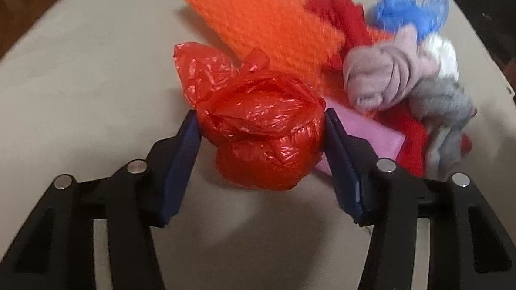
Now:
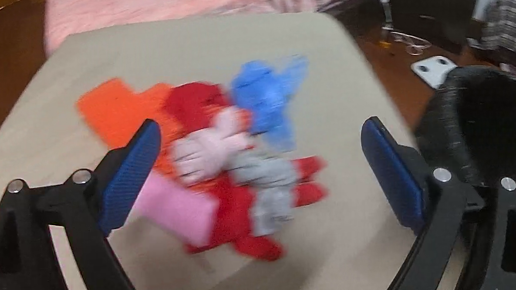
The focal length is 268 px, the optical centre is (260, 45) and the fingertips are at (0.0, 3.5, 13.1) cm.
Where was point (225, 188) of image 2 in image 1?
[407, 121]
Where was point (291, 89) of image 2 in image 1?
[437, 28]
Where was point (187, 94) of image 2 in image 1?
[341, 3]
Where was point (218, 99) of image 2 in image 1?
[365, 20]
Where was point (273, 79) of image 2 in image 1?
[423, 12]
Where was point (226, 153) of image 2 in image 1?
[419, 75]
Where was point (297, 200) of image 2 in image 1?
[461, 149]
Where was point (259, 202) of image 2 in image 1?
[436, 143]
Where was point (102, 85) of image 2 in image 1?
out of view
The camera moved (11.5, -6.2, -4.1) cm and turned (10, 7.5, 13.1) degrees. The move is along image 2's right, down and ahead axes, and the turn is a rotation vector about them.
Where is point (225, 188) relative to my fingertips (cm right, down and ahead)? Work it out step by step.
Match in image 1: (407, 121)
Lens distortion: too large to triangulate
Depth by eye: about 19.6 cm
Right of the camera: about -2.9 cm
Down from the camera: about 11.8 cm
Offset = (right, down, depth) - fingertips = (-2.9, 11.8, 19.6) - (0.0, 3.5, 13.1) = (-2.9, 8.3, 6.5) cm
Between the fingers? no
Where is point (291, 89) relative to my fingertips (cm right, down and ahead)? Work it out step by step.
Match in image 1: (437, 28)
Lens distortion: too large to triangulate
Depth by eye: about 29.9 cm
Right of the camera = (x - centre x) * depth / focal length = (291 - 260) * 29.9 / 268 = 3.5 cm
Down from the camera = (y - centre y) * depth / focal length = (89 - 45) * 29.9 / 268 = 4.9 cm
Offset = (right, down, depth) - fingertips = (3.5, 4.9, 29.9) - (0.0, 3.5, 13.1) = (3.5, 1.4, 16.8) cm
Between the fingers? no
